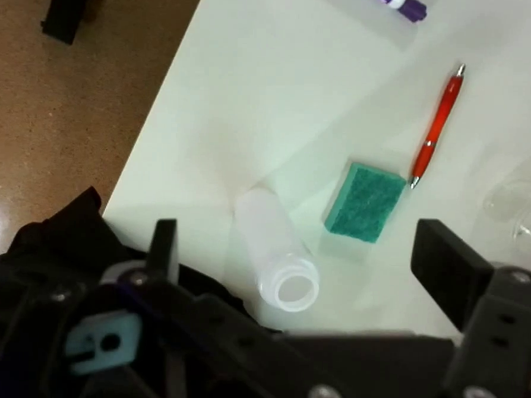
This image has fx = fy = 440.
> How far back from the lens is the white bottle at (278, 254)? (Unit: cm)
34.8
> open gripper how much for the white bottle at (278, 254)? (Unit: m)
0.045
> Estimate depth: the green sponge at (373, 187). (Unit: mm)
477
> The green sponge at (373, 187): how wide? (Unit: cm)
6.2
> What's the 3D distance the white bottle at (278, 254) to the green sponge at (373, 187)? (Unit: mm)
186
